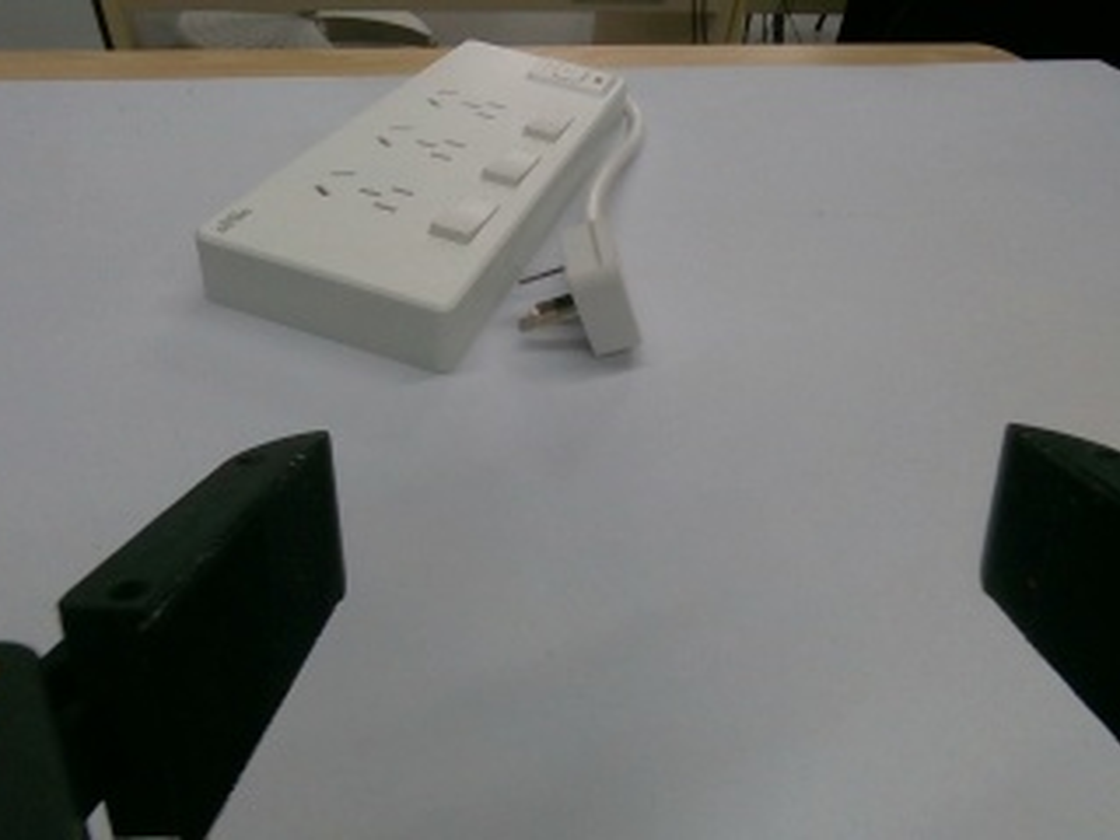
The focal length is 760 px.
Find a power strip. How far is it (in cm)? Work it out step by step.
Position in the image: (418, 201)
Edges: (232, 206), (607, 206)
Size in pixels = 607 − 232 = 375 px
Real size ≈ 13.3 cm
Distance = focal length × real size ÷ size in pixels = 760 × 13.3 ÷ 375 = 27.0 cm
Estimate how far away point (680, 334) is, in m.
0.27
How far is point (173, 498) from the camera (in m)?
0.19
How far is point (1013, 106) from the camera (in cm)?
50.7
